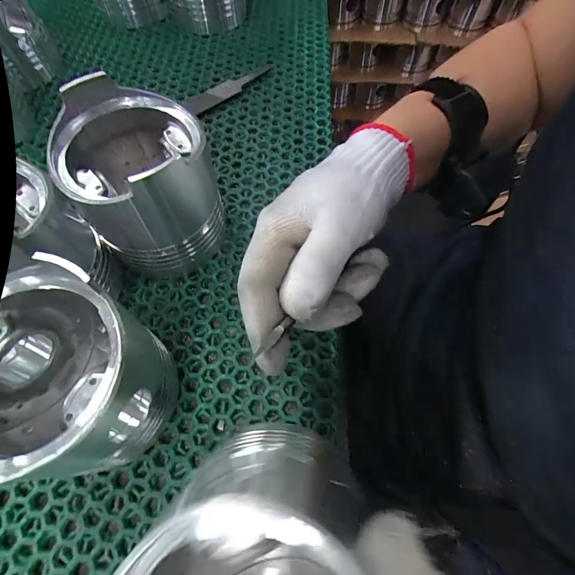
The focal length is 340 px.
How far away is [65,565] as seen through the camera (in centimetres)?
17.4

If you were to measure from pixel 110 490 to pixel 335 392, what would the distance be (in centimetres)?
13.8

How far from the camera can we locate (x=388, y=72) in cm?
82.4

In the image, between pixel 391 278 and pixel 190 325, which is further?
pixel 391 278

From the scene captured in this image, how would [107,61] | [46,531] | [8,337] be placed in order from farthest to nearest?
[107,61], [46,531], [8,337]

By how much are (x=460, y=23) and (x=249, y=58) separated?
0.650 metres

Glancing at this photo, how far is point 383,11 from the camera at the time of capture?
0.729m

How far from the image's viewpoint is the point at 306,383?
0.214 meters

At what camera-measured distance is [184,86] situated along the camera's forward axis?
1.089ft

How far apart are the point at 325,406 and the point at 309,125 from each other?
245 mm

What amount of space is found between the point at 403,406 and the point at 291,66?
0.363m

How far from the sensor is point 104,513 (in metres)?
0.184

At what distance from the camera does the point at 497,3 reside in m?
0.697

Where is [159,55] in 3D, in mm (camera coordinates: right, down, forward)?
(-131, -236, 346)

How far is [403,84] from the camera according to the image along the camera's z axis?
0.860 metres

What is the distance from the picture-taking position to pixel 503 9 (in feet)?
2.274

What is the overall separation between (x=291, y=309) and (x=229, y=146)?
19.7cm

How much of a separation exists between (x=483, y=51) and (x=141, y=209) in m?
0.260

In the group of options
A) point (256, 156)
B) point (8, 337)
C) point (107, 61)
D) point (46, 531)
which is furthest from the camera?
point (107, 61)

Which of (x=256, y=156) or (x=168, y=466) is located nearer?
(x=168, y=466)

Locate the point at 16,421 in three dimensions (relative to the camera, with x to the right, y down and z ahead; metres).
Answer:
(-0.134, 0.067, 0.168)

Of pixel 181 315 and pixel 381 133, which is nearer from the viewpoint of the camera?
pixel 381 133

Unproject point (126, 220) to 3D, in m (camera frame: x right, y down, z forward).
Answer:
(-0.093, -0.039, 0.197)
